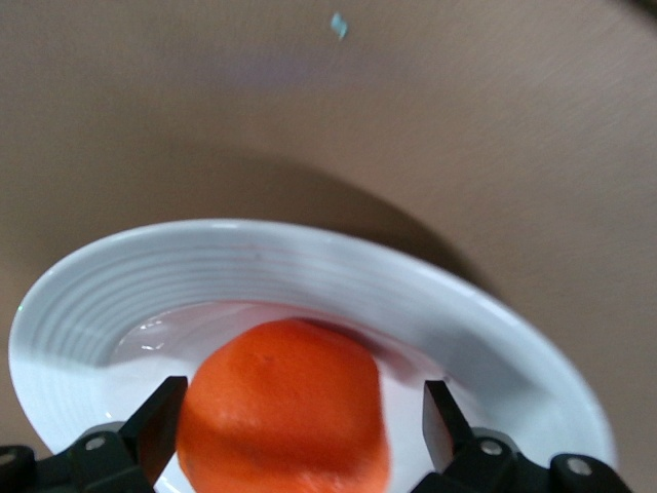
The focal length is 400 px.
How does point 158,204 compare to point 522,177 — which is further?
point 158,204

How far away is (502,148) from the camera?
105 mm

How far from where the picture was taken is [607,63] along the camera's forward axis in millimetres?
92

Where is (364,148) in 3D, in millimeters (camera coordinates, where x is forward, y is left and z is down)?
(112, -9, -29)

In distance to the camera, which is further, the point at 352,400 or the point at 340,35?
the point at 352,400

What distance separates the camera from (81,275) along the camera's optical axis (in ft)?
0.431

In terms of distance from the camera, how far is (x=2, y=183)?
0.139m

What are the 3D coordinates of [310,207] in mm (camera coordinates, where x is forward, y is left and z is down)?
(124, 7, -13)

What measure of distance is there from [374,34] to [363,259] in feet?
0.190

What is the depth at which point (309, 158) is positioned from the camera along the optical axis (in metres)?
0.116

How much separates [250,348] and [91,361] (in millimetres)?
77

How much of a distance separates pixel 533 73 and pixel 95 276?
0.142 metres

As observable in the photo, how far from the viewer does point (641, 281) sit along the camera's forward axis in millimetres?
119

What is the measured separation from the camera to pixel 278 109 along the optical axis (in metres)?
0.110

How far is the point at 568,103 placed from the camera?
9.7cm

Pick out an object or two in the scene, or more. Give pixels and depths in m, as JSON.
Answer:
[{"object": "plate", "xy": [309, 272], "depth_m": 0.120}, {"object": "orange", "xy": [282, 406], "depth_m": 0.119}]

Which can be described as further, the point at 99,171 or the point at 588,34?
the point at 99,171

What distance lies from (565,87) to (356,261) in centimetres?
6.8
